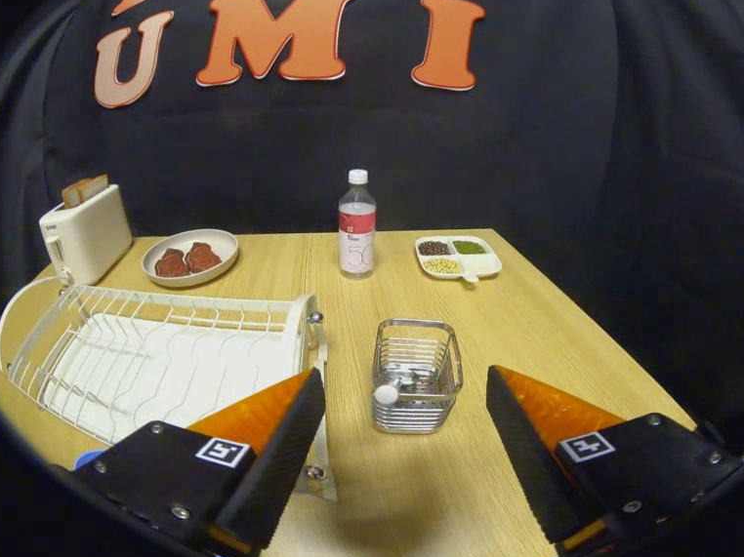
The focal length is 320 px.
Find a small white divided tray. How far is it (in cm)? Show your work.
Position in the image: (459, 258)
Edges: (418, 259), (499, 259)
Size in pixels = 499 - 418 = 81 px
Real size ~ 14.9 cm
Distance = focal length * real size / size in pixels = 320 * 14.9 / 81 = 58.9 cm
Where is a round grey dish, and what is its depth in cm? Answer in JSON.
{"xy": [190, 258], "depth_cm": 49.2}
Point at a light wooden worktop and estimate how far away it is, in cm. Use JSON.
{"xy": [510, 339], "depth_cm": 38.8}
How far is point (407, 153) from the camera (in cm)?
70.4
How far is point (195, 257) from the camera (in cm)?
49.6
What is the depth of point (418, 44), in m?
0.57
